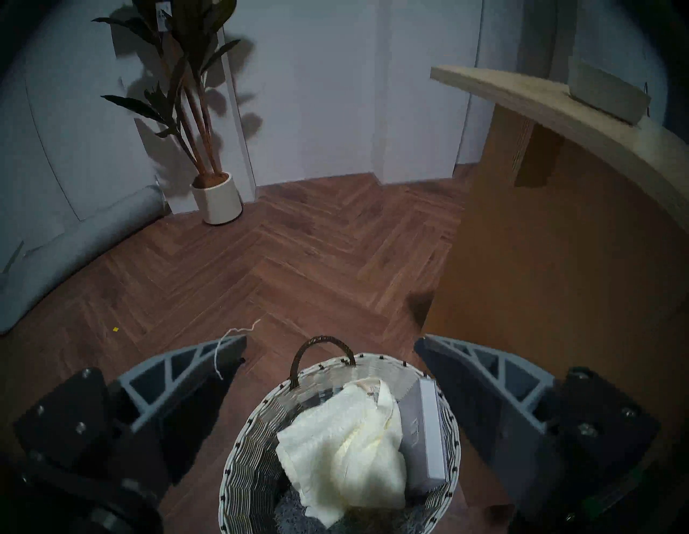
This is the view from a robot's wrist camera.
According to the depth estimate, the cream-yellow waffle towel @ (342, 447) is 39.3 centimetres from the camera.
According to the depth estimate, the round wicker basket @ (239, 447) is 36.3 centimetres from the camera.
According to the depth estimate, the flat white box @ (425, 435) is 35.5 centimetres from the camera.
